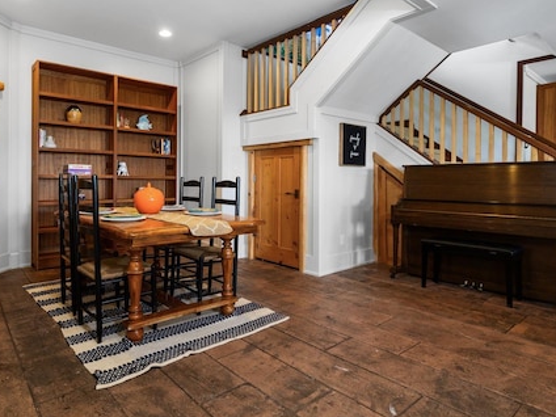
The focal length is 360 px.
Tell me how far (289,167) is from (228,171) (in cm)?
78

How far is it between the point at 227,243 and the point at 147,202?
0.72 metres

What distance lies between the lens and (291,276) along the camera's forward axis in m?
3.97

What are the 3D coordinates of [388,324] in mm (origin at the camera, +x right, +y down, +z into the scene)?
(762, 814, 2758)

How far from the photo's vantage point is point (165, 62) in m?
4.91

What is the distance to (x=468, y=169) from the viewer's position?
3637 millimetres

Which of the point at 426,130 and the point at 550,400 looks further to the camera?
the point at 426,130

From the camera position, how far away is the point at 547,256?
3326mm

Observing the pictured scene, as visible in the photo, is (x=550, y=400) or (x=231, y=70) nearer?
(x=550, y=400)

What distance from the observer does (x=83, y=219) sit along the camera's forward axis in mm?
2415

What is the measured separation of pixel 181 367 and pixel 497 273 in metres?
2.97

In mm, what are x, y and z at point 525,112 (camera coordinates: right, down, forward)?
(3375, -1365, 5420)

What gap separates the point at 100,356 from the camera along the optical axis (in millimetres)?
2002

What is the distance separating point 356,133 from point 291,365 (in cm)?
297

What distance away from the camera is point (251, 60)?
461 centimetres

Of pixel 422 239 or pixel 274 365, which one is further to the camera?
pixel 422 239

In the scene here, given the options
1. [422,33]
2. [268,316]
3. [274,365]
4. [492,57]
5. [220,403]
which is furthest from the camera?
[492,57]

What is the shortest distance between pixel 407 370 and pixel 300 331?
0.69 metres

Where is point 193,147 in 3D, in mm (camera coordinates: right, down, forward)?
(-1204, -862, 4894)

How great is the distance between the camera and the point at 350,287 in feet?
11.9

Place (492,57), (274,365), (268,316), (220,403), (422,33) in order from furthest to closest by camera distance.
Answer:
(492,57) → (422,33) → (268,316) → (274,365) → (220,403)

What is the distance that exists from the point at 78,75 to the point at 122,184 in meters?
1.48

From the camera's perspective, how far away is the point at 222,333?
240 centimetres
